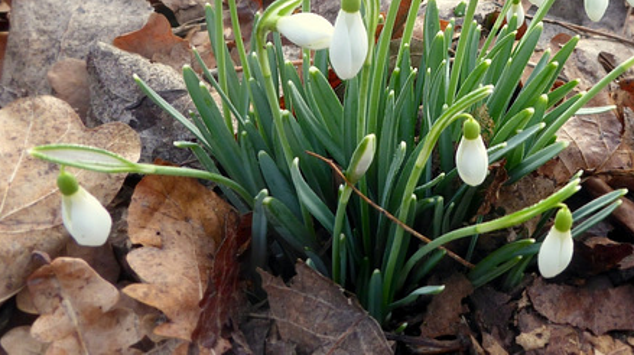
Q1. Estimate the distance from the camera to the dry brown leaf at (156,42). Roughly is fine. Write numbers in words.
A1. Thirteen inches

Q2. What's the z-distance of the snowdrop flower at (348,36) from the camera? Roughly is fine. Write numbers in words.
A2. Eight inches

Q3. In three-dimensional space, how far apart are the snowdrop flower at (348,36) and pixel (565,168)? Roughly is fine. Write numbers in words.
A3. Four inches

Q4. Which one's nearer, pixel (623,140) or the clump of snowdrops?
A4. The clump of snowdrops

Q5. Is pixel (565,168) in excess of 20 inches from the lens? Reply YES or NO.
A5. NO

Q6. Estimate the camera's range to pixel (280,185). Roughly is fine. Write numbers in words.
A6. Ten inches

